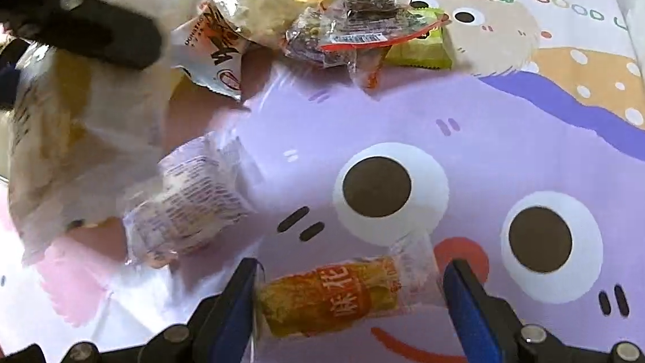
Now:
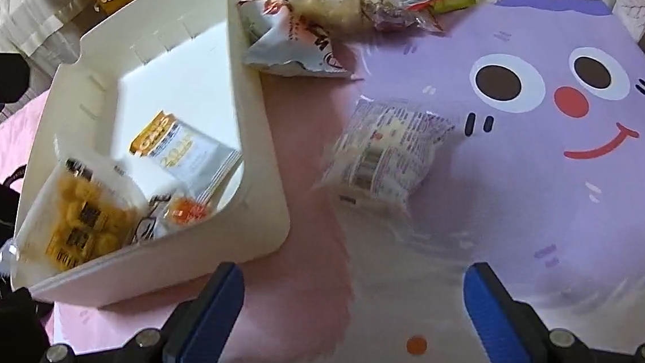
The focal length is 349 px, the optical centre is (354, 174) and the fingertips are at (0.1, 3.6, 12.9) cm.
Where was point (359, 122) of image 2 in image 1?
[166, 160]
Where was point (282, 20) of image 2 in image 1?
[195, 21]
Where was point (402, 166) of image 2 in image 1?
[154, 224]
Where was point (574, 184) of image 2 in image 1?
out of view
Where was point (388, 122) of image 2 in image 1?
[177, 174]
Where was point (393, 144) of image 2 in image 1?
[157, 199]
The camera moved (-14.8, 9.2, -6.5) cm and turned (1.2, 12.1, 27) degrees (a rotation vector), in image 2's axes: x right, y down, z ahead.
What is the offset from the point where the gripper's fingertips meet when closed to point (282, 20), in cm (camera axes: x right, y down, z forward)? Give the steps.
Match in image 1: (195, 21)
Lens distortion: too large to triangulate
Depth ≈ 25.6 cm
Right of the camera ≈ -5.7 cm
Down from the camera ≈ -12.3 cm
Offset = (right, down, depth) − fingertips = (-5.7, -12.3, 25.6) − (0.1, 3.6, 12.9) = (-5.8, -15.9, 12.7) cm
Between the fingers? no
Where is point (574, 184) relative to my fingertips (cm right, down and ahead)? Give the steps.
Match in image 1: out of view, so can't triangulate
Depth ≈ 21.7 cm
Right of the camera ≈ 16.0 cm
Down from the camera ≈ 0.7 cm
Offset = (right, down, depth) − fingertips = (16.0, 0.7, 21.7) − (0.1, 3.6, 12.9) = (15.9, -2.9, 8.8) cm
Between the fingers? no
